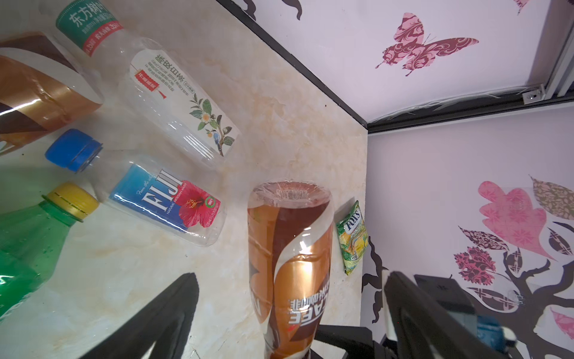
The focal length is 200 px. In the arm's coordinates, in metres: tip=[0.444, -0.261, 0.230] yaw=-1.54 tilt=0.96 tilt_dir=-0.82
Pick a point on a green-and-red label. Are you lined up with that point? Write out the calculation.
Green-and-red label: at (87, 24)
Where the gripper would land if it went straight down: (156, 231)
Gap right in the picture ≈ -0.074 m
Gap up in the picture ≈ 0.171 m
Picture right, in the arm's axes = (cos(yaw), sin(yaw)) = (cos(-1.54), sin(-1.54)) = (0.031, -1.000)
Picture up, in the arm's axes = (-sin(yaw), cos(yaw)) = (1.000, 0.031)
Move = gap right × picture right + gap up × picture up = -0.074 × (0.031, -1.000) + 0.171 × (1.000, 0.031) = (0.169, 0.079) m
Goal = tip + move = (0.444, -0.261) + (0.169, 0.079) = (0.613, -0.182) m
Length of the move = √(0.169² + 0.079²) = 0.187 m
Lined up (within 0.02 m)? 0.187 ≥ 0.02, so no
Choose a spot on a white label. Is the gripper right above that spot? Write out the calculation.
White label: at (183, 105)
Where the gripper would land if it went straight down: (156, 231)
Gap right in the picture ≈ 0.001 m
Gap up in the picture ≈ 0.126 m
Picture right, in the arm's axes = (cos(yaw), sin(yaw)) = (cos(-1.54), sin(-1.54)) = (0.031, -1.000)
Picture up, in the arm's axes = (-sin(yaw), cos(yaw)) = (1.000, 0.031)
Move = gap right × picture right + gap up × picture up = 0.001 × (0.031, -1.000) + 0.126 × (1.000, 0.031) = (0.126, 0.003) m
Goal = tip + move = (0.444, -0.261) + (0.126, 0.003) = (0.570, -0.258) m
Length of the move = √(0.126² + 0.003²) = 0.126 m
Lined up (within 0.02 m)? 0.126 ≥ 0.02, so no
